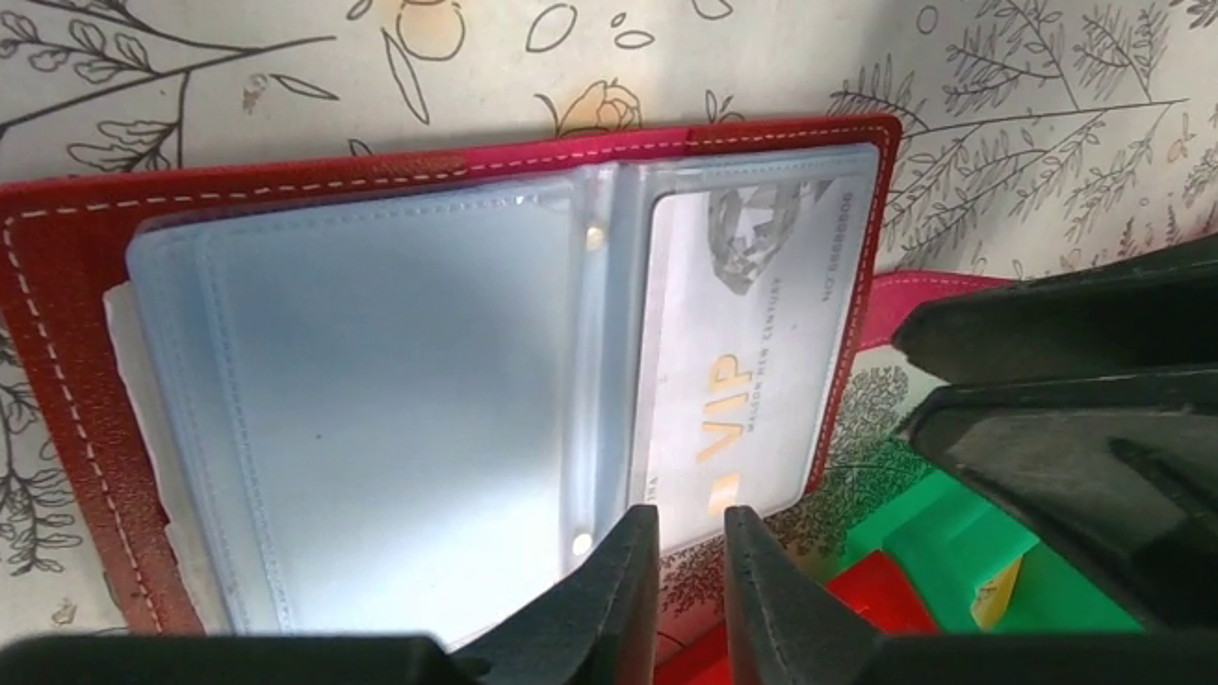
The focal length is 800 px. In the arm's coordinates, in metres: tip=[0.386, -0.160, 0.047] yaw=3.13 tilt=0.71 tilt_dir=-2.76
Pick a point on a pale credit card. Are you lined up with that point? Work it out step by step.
Pale credit card: at (752, 264)
Spot straight below the gripper: (621, 448)
Gap right in the picture: about 0.033 m
Gap up in the picture: about 0.032 m
Picture right, in the arm's axes = (cos(yaw), sin(yaw)) = (cos(3.13), sin(3.13)) = (-1.000, 0.012)
Picture up, in the arm's axes = (-sin(yaw), cos(yaw)) = (-0.012, -1.000)
Move = gap right * picture right + gap up * picture up = 0.033 * (-1.000, 0.012) + 0.032 * (-0.012, -1.000) = (-0.033, -0.032) m
Target = tip + move = (0.386, -0.160) + (-0.033, -0.032) = (0.353, -0.192) m
Length of the move = sqrt((-0.033)^2 + (-0.032)^2) = 0.046 m
Lined up (within 0.02 m)? 0.046 >= 0.02, so no
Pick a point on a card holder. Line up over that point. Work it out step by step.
Card holder: at (463, 366)
Spot straight below the gripper: (621, 448)
Gap right in the picture: about -0.028 m
Gap up in the picture: about 0.031 m
Picture right, in the arm's axes = (cos(yaw), sin(yaw)) = (cos(3.13), sin(3.13)) = (-1.000, 0.012)
Picture up, in the arm's axes = (-sin(yaw), cos(yaw)) = (-0.012, -1.000)
Move = gap right * picture right + gap up * picture up = -0.028 * (-1.000, 0.012) + 0.031 * (-0.012, -1.000) = (0.028, -0.031) m
Target = tip + move = (0.386, -0.160) + (0.028, -0.031) = (0.414, -0.191) m
Length of the move = sqrt(0.028^2 + (-0.031)^2) = 0.042 m
Lined up before the move (within 0.02 m)? 0.042 >= 0.02, so no
